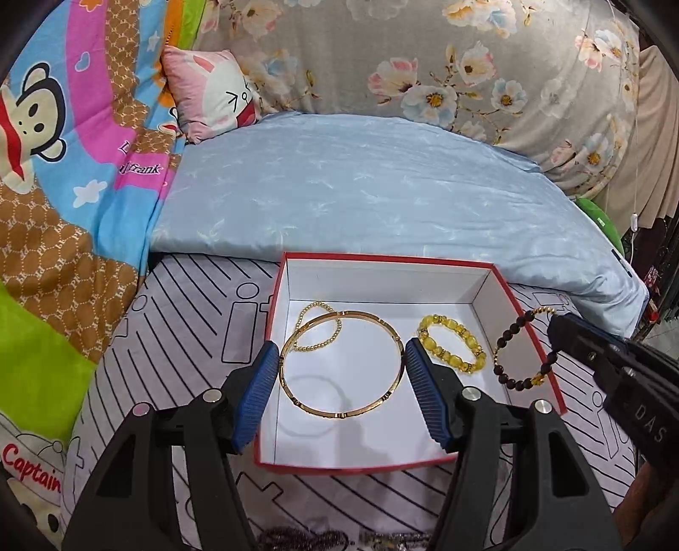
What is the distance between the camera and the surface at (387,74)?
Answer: 0.726 meters
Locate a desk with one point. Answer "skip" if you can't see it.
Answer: skip
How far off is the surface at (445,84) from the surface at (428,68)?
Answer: 0.093 meters
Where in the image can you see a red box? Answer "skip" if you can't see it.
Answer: (382,261)
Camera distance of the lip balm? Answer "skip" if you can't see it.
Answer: skip
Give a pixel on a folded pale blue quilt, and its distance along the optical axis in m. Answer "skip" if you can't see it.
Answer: (382,191), 0.422 meters
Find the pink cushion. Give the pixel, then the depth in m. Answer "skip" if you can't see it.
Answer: (212,93), 0.557 meters
